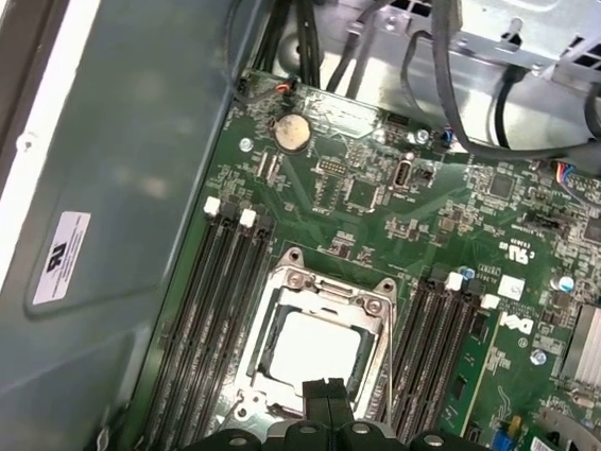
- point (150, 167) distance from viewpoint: 0.176 meters
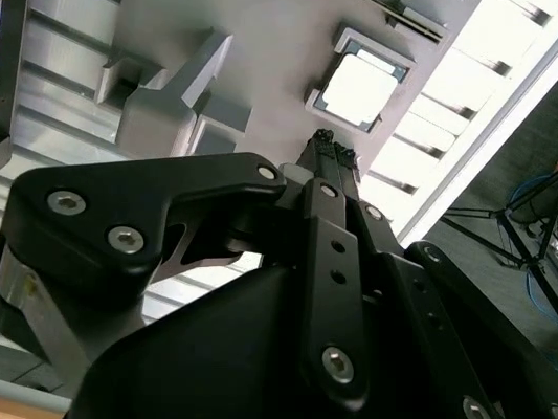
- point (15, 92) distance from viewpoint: 0.311 meters
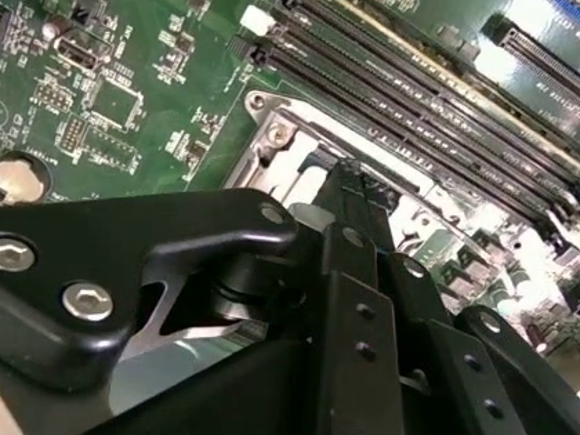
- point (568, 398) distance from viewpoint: 0.098 meters
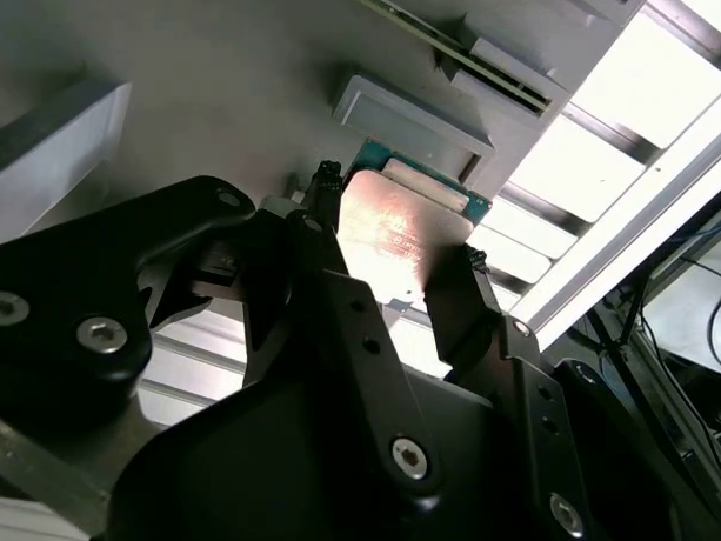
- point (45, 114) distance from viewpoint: 0.132 meters
